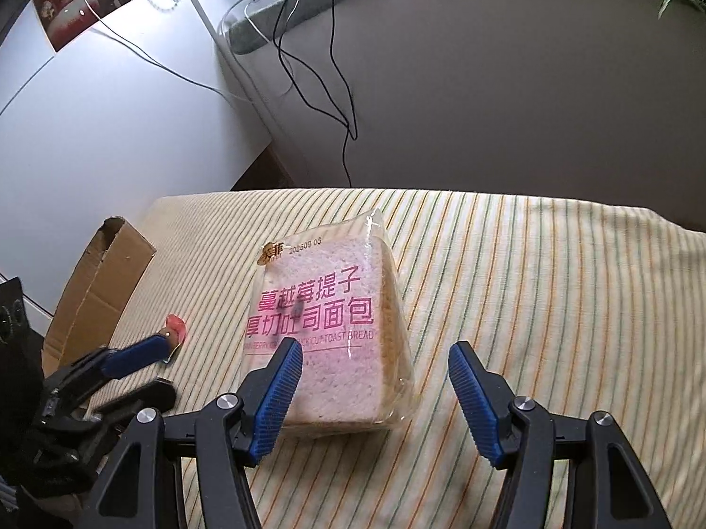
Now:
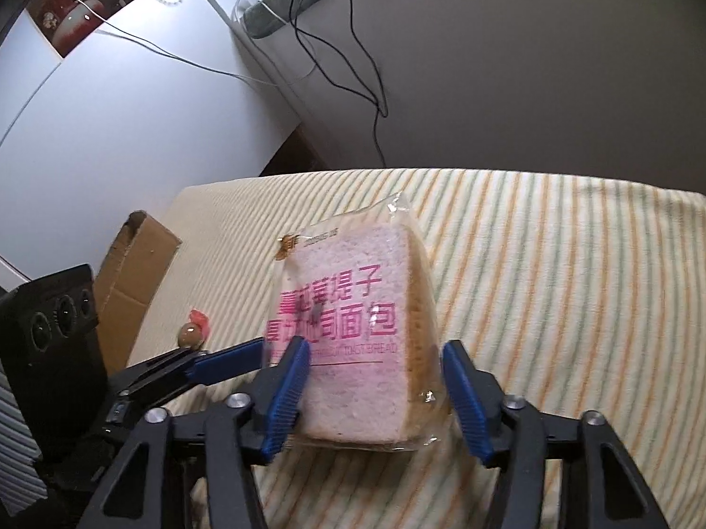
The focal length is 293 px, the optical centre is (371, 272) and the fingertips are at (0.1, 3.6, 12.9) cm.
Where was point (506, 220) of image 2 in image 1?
[464, 235]
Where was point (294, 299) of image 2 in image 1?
[274, 297]
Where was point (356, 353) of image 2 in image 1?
[337, 342]
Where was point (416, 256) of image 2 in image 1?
[387, 263]
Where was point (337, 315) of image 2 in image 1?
[321, 309]
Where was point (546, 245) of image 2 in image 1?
[499, 255]
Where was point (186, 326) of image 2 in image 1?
[162, 330]
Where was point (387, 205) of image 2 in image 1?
[363, 219]
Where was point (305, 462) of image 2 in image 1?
[284, 455]
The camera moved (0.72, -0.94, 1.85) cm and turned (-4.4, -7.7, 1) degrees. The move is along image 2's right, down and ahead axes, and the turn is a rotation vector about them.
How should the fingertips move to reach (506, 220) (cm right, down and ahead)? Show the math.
Same point in image 1: (464, 235)
Lens distortion: too large to triangulate
Depth ≈ 14.4 cm
Right of the camera ≈ 7.3 cm
Down from the camera ≈ -2.8 cm
From the fingertips = (right, down, depth) - fingertips = (7.3, -2.8, 14.4) - (0.1, 3.6, 12.9) = (7.2, -6.4, 1.5) cm
Between the fingers? no
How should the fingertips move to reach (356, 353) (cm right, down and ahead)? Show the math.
Same point in image 1: (337, 342)
Lens distortion: small
Without the rotation = (337, 342) rotated by (4.4, 7.7, -1) degrees = (378, 318)
Disparity in y = 318 - 353 = -35 px
Pixels from centre = 318 - 272 = 46 px
Depth = (focal length × move down - pixels from centre × move ahead) / disparity = (293 × (-0.94) - 46 × 1.85) / (-35) = (-275.42 - 85.1) / (-35) = -360.52 / (-35) = 10.3 cm
Right of the camera ≈ -0.5 cm
Down from the camera ≈ 3.0 cm
From the fingertips = (right, down, depth) - fingertips = (-0.5, 3.0, 10.3) - (0.1, 3.6, 12.9) = (-0.6, -0.6, -2.6) cm
Between the fingers? maybe
